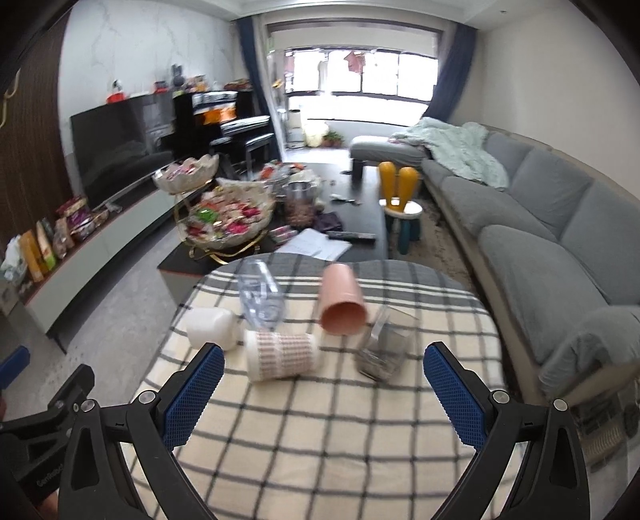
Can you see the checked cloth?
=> Yep
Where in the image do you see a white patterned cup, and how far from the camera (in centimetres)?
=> (279, 354), 29 centimetres
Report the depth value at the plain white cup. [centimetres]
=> 31
